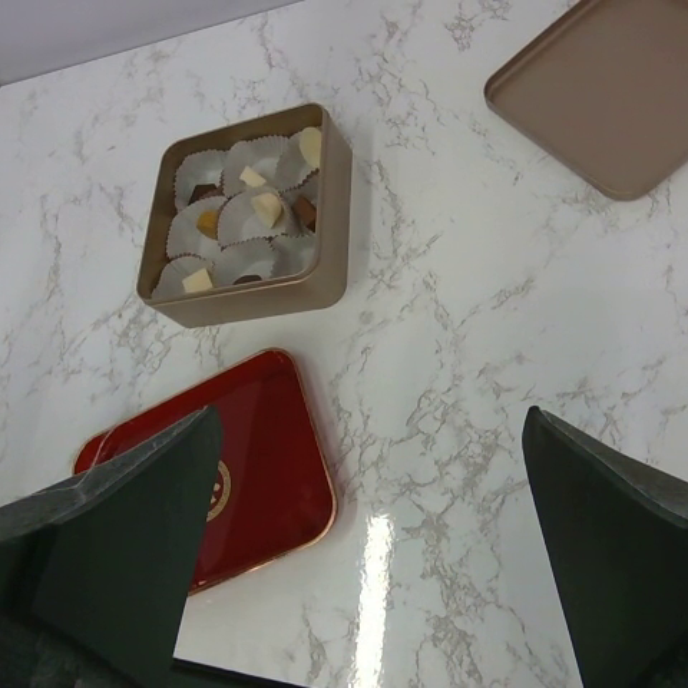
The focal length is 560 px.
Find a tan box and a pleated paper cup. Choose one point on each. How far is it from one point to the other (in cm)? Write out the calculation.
Tan box: pixel (316, 287), depth ≈ 46.7 cm
Pleated paper cup: pixel (169, 287), depth ≈ 53.3 cm
Difference in the image plane ≈ 14.7 cm
Depth difference = 53.3 - 46.7 = 6.6 cm
Distance = √(difference in the image plane² + depth difference²) = √(14.7² + 6.6²) = 16.1 cm
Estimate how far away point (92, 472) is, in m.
0.10
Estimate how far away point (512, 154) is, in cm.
48.6
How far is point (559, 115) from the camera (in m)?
0.48
